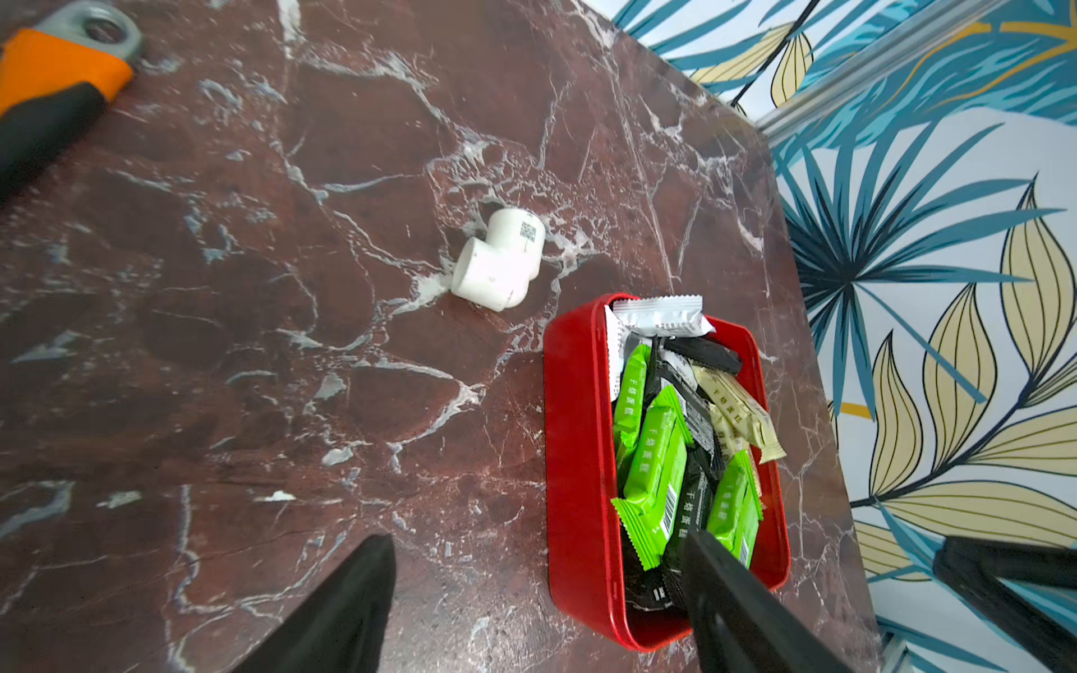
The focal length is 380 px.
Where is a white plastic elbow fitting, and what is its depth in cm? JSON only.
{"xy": [495, 272], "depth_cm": 21.7}
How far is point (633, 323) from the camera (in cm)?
24.8
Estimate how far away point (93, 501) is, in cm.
13.7
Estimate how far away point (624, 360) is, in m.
0.253
